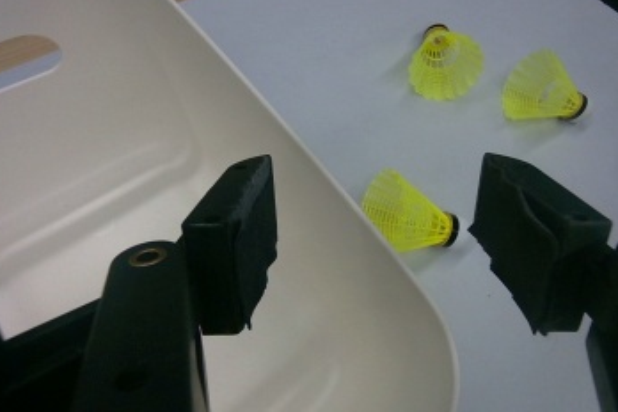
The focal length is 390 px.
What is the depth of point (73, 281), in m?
0.25
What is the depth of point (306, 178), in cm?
16.5
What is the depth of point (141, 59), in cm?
23.1
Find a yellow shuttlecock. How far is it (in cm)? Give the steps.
Pixel: (416, 226)
Edge pixels: (368, 189), (443, 246)
Size in pixels = √((443 − 368)² + (246 − 189)²) = 94 px
True size ≈ 7.0 cm
Depth = focal length × true size ÷ size in pixels = 390 × 7.0 ÷ 94 = 29.0 cm
